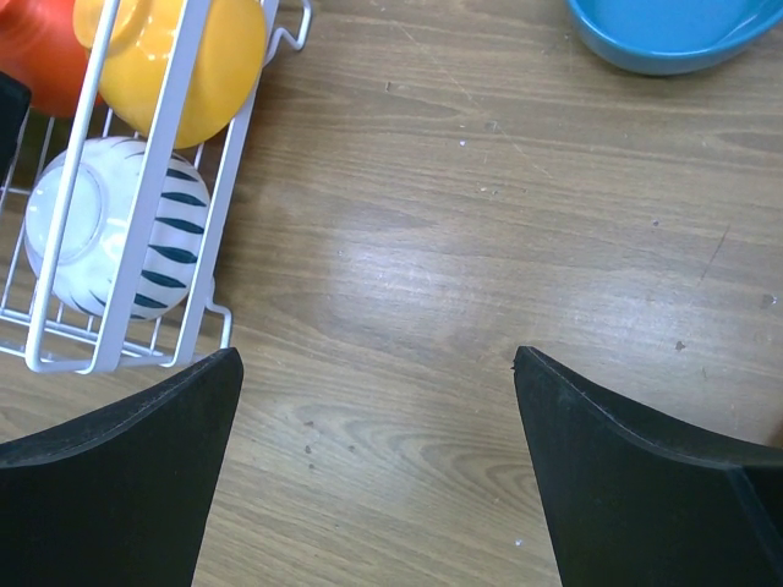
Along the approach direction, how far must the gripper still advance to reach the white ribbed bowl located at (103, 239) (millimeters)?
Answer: 102
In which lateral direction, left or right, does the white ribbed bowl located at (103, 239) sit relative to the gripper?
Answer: left
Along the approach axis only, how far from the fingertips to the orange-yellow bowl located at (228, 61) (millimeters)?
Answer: 183
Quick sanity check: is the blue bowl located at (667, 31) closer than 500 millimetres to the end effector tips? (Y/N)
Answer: Y
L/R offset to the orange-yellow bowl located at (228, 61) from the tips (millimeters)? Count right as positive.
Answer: -83
